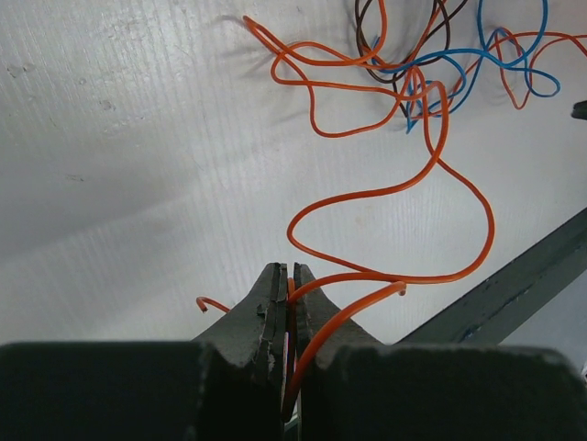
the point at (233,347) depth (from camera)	7.2 centimeters
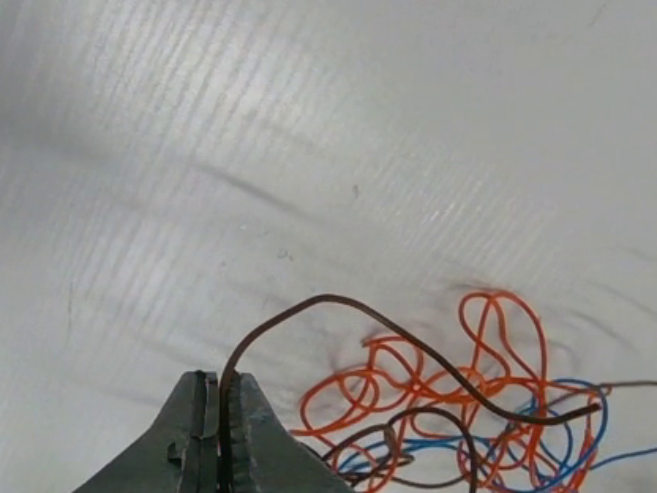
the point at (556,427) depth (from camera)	32.4 centimeters
